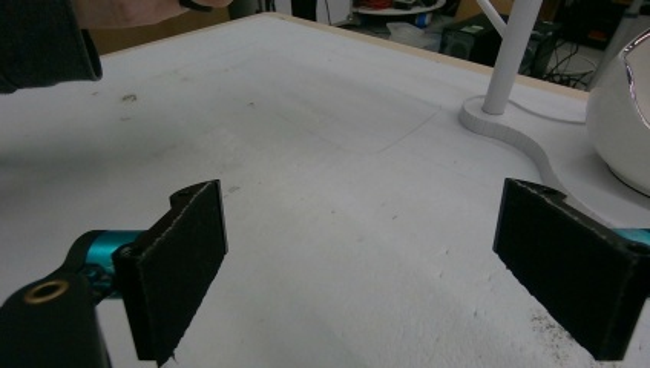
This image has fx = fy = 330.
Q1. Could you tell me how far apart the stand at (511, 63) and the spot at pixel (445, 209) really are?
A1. 0.150 meters

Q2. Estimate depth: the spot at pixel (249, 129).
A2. 0.334 meters or so.

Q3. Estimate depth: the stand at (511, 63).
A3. Its depth is about 0.286 meters.

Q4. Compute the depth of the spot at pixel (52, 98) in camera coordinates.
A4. The spot at pixel (52, 98) sits about 0.405 meters away.

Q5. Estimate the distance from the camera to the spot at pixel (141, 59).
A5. Approximately 0.500 meters.

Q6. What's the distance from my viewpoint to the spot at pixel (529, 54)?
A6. 1.440 meters.

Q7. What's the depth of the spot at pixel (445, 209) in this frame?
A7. Its depth is about 0.240 meters.

